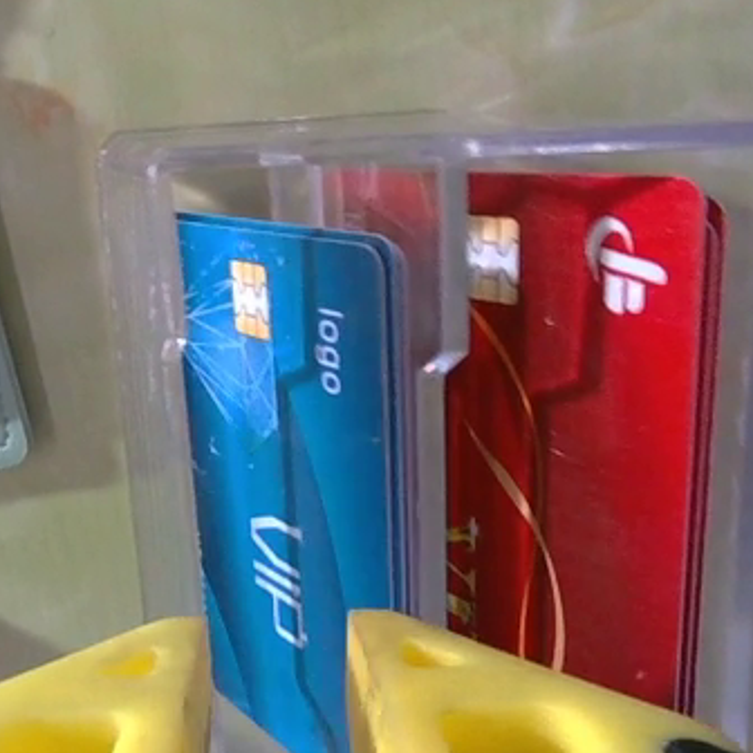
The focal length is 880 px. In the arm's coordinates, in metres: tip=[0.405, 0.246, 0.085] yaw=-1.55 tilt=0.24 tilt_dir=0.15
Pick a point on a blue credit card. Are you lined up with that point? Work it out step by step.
Blue credit card: pixel (292, 310)
Going straight down, the gripper lands at: (283, 521)
Error right in the picture ≈ 0.003 m
Error up in the picture ≈ 0.032 m
Picture right, in the arm's axes = (cos(yaw), sin(yaw)) = (cos(-1.55), sin(-1.55)) = (0.021, -1.000)
Picture up, in the arm's axes = (-sin(yaw), cos(yaw)) = (1.000, 0.021)
Move = error right · picture right + error up · picture up = 0.003 · (0.021, -1.000) + 0.032 · (1.000, 0.021) = (0.032, -0.002) m
Goal = tip + move = (0.405, 0.246) + (0.032, -0.002) = (0.437, 0.244) m
Length of the move = √(0.032² + (-0.002)²) = 0.032 m
Lined up (within 0.02 m)? 0.032 ≥ 0.02, so no
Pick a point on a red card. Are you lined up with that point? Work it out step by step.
Red card: pixel (581, 391)
Going straight down, the gripper lands at: (283, 521)
Error right in the picture ≈ 0.037 m
Error up in the picture ≈ 0.024 m
Picture right, in the arm's axes = (cos(yaw), sin(yaw)) = (cos(-1.55), sin(-1.55)) = (0.021, -1.000)
Picture up, in the arm's axes = (-sin(yaw), cos(yaw)) = (1.000, 0.021)
Move = error right · picture right + error up · picture up = 0.037 · (0.021, -1.000) + 0.024 · (1.000, 0.021) = (0.025, -0.036) m
Goal = tip + move = (0.405, 0.246) + (0.025, -0.036) = (0.430, 0.210) m
Length of the move = √(0.025² + (-0.036)²) = 0.044 m
Lined up (within 0.02 m)? 0.044 ≥ 0.02, so no
